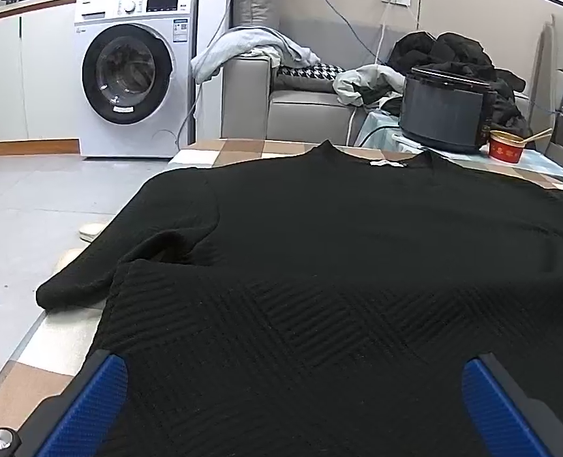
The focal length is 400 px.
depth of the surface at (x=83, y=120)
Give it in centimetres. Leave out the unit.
197.9
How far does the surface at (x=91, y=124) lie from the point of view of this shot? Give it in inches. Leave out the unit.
78.2
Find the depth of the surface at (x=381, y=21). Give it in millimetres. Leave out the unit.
2296
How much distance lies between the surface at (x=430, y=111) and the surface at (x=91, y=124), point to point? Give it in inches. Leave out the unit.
68.6
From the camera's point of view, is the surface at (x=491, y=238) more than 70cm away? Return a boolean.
False
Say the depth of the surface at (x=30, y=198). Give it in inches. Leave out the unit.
63.2
